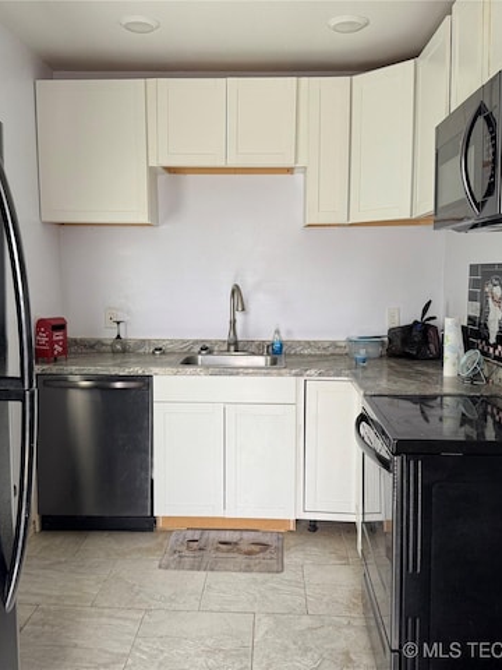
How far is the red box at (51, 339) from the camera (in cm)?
307.6
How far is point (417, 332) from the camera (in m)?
3.174
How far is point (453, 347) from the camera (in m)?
2.598
